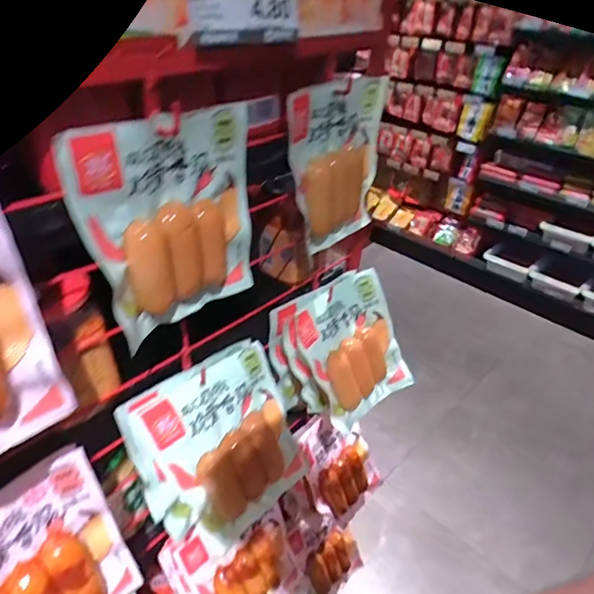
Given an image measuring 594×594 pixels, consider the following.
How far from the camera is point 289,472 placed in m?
0.45

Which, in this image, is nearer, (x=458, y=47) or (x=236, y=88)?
(x=236, y=88)

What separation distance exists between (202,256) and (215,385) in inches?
4.92

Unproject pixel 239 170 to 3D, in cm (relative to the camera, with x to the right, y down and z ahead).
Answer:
(-4.2, -9.3, 34.0)

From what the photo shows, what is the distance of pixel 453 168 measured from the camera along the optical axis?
2612 mm

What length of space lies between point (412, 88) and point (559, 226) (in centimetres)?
105.8

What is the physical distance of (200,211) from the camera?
1.058ft

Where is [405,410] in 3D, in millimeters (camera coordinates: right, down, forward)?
(448, 469, 1904)

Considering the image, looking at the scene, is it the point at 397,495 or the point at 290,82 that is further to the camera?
the point at 397,495

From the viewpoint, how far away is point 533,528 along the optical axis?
158.0 centimetres

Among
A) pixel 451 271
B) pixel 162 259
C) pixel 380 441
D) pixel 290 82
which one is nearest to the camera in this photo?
pixel 162 259

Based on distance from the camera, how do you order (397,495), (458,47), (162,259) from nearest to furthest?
(162,259) < (397,495) < (458,47)

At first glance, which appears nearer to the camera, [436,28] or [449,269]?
[436,28]

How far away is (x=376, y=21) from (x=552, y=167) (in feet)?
7.10

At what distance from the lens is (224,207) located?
0.34m

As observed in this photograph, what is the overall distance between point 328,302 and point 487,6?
6.633ft

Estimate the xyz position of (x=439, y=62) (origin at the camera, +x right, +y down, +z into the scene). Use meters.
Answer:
(0.724, -1.192, 2.348)

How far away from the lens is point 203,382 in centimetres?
39.3

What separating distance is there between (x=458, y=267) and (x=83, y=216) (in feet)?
8.79

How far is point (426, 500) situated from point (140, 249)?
161.4 centimetres

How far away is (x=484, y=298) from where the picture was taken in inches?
100.38

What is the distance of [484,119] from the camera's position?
2207 mm

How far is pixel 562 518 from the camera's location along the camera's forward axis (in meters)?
1.57
